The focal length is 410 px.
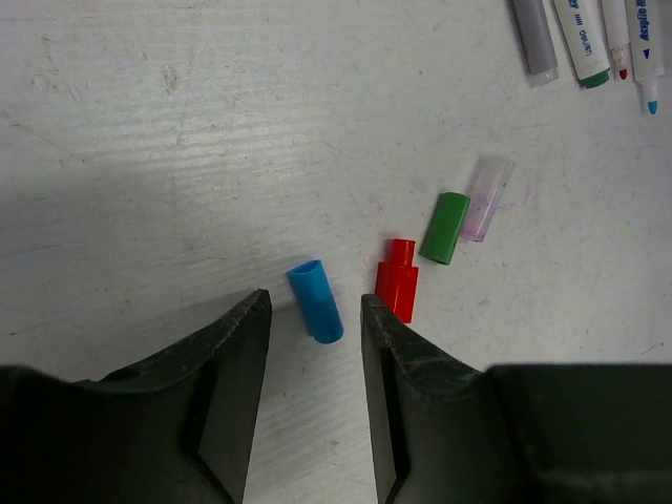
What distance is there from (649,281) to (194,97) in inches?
11.41

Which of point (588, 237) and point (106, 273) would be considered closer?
point (106, 273)

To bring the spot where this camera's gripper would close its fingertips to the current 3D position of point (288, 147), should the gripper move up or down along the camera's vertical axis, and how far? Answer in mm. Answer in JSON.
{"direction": "up", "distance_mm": 56}

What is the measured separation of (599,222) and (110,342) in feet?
0.820

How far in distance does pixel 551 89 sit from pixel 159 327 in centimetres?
21.0

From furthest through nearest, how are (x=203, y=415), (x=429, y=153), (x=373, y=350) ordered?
(x=429, y=153) → (x=373, y=350) → (x=203, y=415)

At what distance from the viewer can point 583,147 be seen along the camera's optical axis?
218 millimetres

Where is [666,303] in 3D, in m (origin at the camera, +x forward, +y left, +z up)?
(0.274, -0.227, -0.032)

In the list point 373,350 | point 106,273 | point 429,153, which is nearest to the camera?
point 373,350

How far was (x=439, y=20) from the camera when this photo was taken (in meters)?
0.170

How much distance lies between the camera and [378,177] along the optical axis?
16.7cm

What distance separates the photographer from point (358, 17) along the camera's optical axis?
155 millimetres

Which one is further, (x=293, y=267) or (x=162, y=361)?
(x=293, y=267)

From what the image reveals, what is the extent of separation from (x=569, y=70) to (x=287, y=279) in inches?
7.07

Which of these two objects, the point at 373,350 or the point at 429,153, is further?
the point at 429,153

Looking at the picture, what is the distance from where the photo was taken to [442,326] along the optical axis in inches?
7.54

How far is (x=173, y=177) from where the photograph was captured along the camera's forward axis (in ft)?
0.440

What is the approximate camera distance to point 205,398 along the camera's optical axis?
75 mm

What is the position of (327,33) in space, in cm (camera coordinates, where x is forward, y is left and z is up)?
(15.0, 0.0, 8.2)

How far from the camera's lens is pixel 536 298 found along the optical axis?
21.7 centimetres

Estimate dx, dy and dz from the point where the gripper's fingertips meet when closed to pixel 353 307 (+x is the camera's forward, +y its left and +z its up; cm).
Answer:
(2.0, -1.6, -0.4)

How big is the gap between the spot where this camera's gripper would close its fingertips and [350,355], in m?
0.036

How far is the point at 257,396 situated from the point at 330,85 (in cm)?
11.2

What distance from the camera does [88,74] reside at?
12.0 centimetres

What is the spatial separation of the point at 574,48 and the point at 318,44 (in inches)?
5.42

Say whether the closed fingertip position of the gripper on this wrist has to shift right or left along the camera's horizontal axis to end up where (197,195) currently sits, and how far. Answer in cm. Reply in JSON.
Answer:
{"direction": "left", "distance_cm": 3.8}

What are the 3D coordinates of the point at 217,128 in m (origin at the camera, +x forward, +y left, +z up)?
(0.138, 0.037, 0.043)
